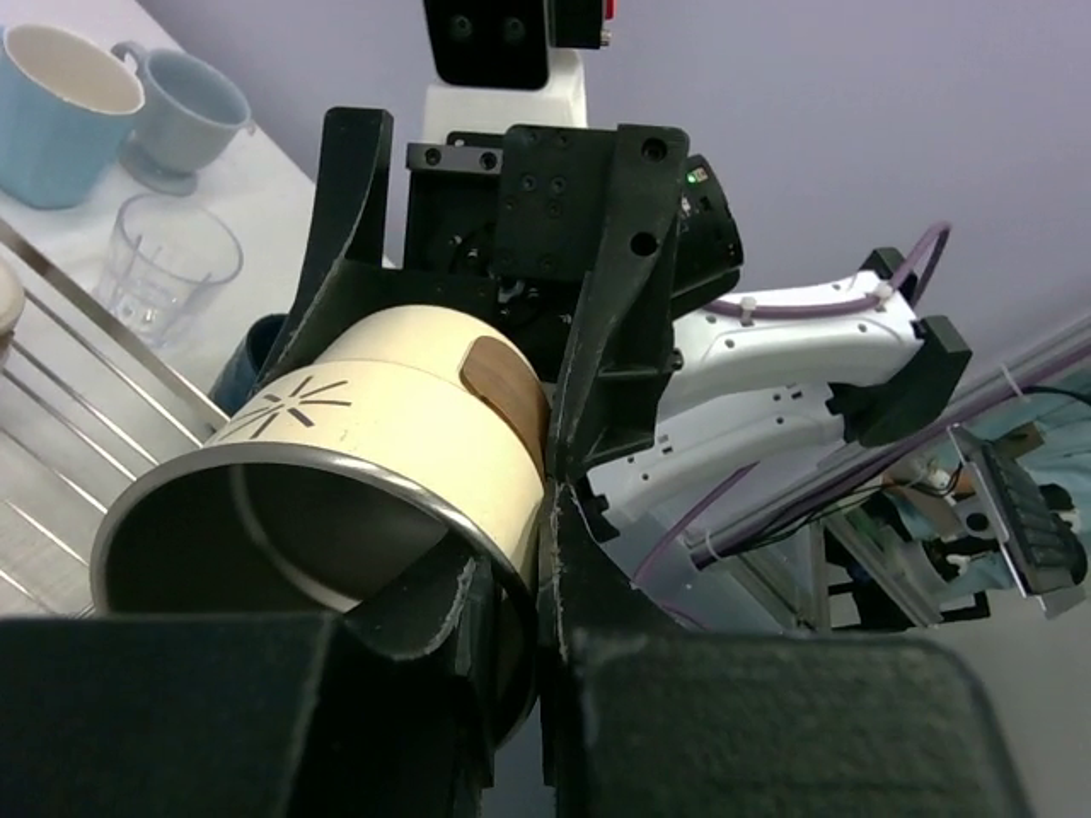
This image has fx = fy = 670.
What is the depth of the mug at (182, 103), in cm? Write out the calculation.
Physical span ≈ 11.9 cm
Edges: (178, 52), (191, 191)
Span in the image = √((191 − 178)² + (191 − 52)²) = 140 px
Depth = focal length × physical span ÷ span in the image = 670 × 11.9 ÷ 140 = 57.0 cm
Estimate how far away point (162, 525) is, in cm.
12.3
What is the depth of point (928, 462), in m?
0.83
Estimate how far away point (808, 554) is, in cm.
122.1
